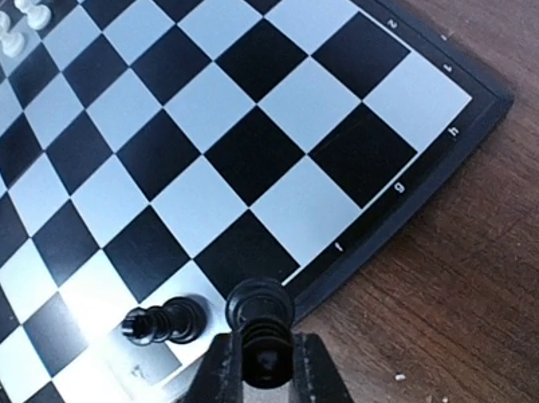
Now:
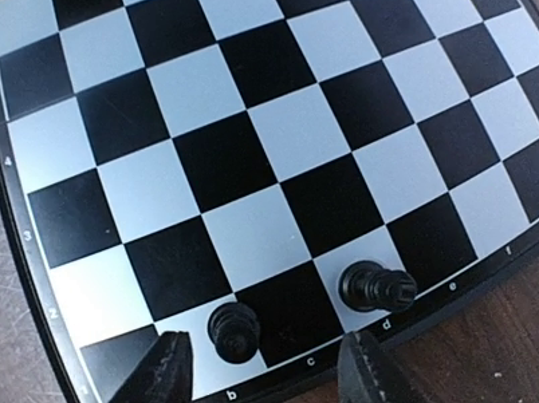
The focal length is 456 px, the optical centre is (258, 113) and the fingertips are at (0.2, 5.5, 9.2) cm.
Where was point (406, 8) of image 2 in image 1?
[180, 45]
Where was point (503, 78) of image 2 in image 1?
[295, 62]
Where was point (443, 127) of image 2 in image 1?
[231, 147]
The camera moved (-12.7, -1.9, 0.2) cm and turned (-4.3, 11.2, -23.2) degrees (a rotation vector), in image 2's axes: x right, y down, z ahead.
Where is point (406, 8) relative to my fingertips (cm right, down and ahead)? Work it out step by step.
Same point in image 1: (180, 45)
Lens distortion: small
Corrected for the turn = (180, 45) rotated by (4.3, -11.2, 23.2) degrees = (128, -39)
Parallax in x = 128 − 406 = -278 px
Pixels from centre = 128 − 258 = -130 px
Depth = (focal length × move right − pixels from centre × move ahead) / parallax = (456 × (-12.7) − (-130) × 0.2) / (-278) = (-5791.2 − (-26)) / (-278) = -5765.2 / (-278) = 20.7 cm
Right of the camera ≈ 7.1 cm
Down from the camera ≈ -5.0 cm
Offset = (right, down, depth) − fingertips = (7.1, -5.0, 20.7) − (0.2, 5.5, 9.2) = (6.9, -10.5, 11.5) cm
Between the fingers? no
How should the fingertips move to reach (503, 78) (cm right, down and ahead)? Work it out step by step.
Same point in image 1: (295, 62)
Lens distortion: too large to triangulate
Estimated depth ≈ 19.4 cm
Right of the camera ≈ 11.6 cm
Down from the camera ≈ -1.7 cm
Offset = (right, down, depth) − fingertips = (11.6, -1.7, 19.4) − (0.2, 5.5, 9.2) = (11.4, -7.2, 10.2) cm
Between the fingers? no
